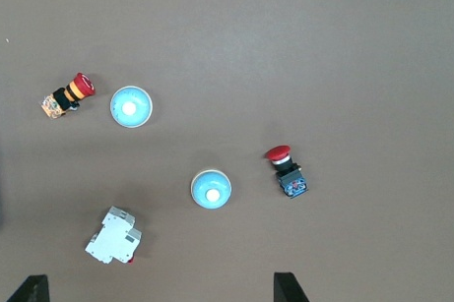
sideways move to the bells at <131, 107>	6.6 centimetres to the left
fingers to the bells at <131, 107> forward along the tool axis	40.6 centimetres
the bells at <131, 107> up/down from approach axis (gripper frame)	6.4 centimetres up
